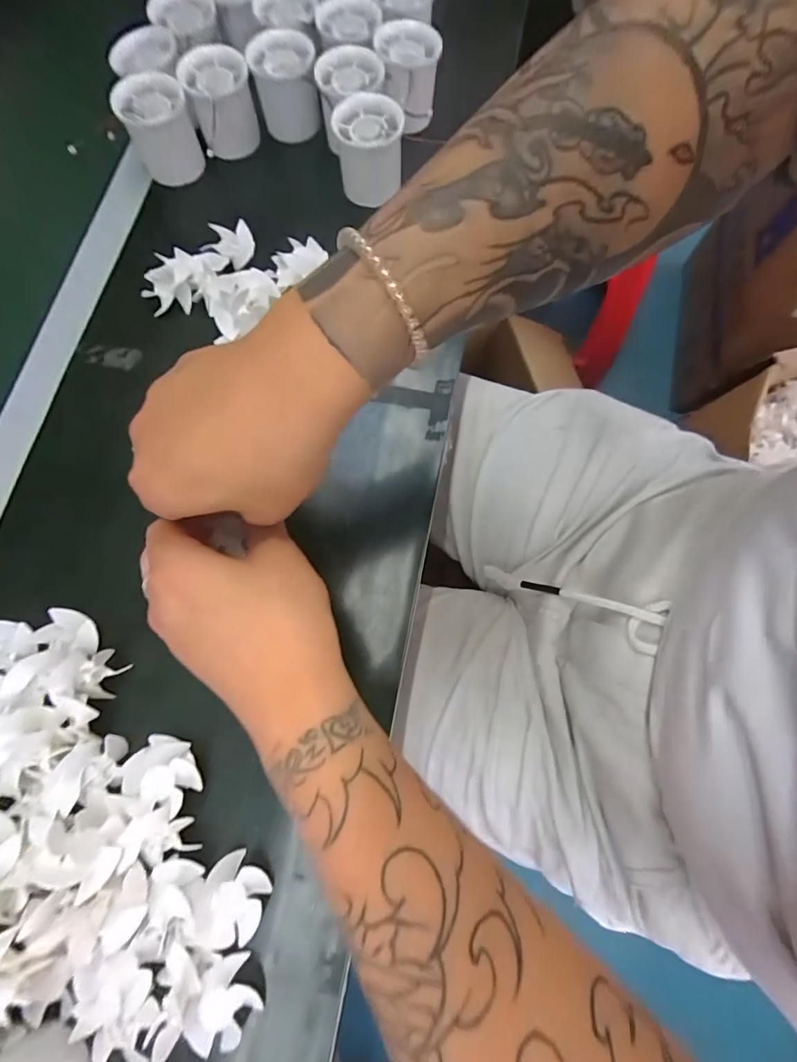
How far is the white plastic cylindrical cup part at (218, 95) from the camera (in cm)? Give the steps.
Edge pixels: (200, 46), (247, 157)
Real span ≈ 10.6 cm
Span in the image = √((247 − 200)² + (157 − 46)²) = 121 px
Focal length ≈ 450 px
Depth = focal length × real span / span in the image = 450 × 10.6 / 121 = 39.4 cm
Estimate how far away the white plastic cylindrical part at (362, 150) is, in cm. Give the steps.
Edge pixels: (369, 93), (362, 207)
Real span ≈ 9.7 cm
Span in the image = √((369 − 362)² + (207 − 93)²) = 114 px
Depth = focal length × real span / span in the image = 450 × 9.7 / 114 = 38.3 cm
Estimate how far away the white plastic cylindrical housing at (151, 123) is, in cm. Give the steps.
Edge pixels: (134, 74), (189, 184)
Real span ≈ 10.5 cm
Span in the image = √((189 − 134)² + (184 − 74)²) = 123 px
Depth = focal length × real span / span in the image = 450 × 10.5 / 123 = 38.4 cm
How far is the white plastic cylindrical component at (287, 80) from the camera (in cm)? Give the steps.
Edge pixels: (272, 28), (306, 142)
Real span ≈ 10.6 cm
Span in the image = √((306 − 272)² + (142 − 28)²) = 119 px
Depth = focal length × real span / span in the image = 450 × 10.6 / 119 = 40.1 cm
